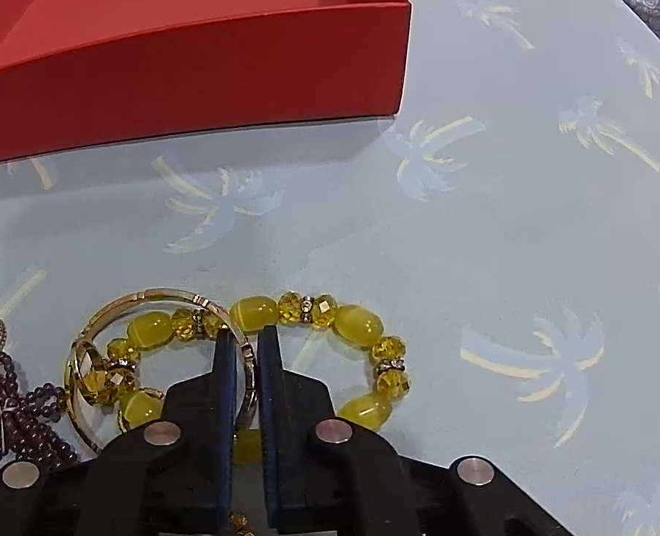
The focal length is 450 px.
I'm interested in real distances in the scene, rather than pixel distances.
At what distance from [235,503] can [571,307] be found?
11.8cm

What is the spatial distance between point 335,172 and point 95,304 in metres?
0.095

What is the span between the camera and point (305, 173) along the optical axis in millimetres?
162

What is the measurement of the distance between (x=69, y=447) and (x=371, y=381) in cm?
8.9

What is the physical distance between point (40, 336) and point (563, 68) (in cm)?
26.4

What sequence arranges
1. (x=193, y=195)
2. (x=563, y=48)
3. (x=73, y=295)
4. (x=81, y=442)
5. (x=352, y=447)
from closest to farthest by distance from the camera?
1. (x=352, y=447)
2. (x=81, y=442)
3. (x=73, y=295)
4. (x=193, y=195)
5. (x=563, y=48)

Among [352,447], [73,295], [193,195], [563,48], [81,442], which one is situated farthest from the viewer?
[563,48]

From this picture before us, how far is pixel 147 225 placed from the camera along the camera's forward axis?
15.0cm

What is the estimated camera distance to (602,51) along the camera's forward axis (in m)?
0.214

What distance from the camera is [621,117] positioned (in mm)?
184

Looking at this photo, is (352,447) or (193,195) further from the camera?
(193,195)

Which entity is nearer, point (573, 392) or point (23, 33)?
point (573, 392)

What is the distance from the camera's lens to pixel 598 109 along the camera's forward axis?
0.185m

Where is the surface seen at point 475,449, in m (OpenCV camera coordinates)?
(0.042, 0.050, 0.116)

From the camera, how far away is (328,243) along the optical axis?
148 millimetres

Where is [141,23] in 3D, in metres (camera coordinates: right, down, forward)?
(-0.104, -0.141, 0.219)

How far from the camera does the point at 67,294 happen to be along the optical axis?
136 mm

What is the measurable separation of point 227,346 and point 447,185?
9.9 cm

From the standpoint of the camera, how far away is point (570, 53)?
20.9 cm

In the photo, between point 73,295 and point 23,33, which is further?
point 23,33

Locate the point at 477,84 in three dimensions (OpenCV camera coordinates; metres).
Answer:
(0.070, -0.081, 0.190)

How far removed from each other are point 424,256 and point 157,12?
21.1cm

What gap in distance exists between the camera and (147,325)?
126 millimetres
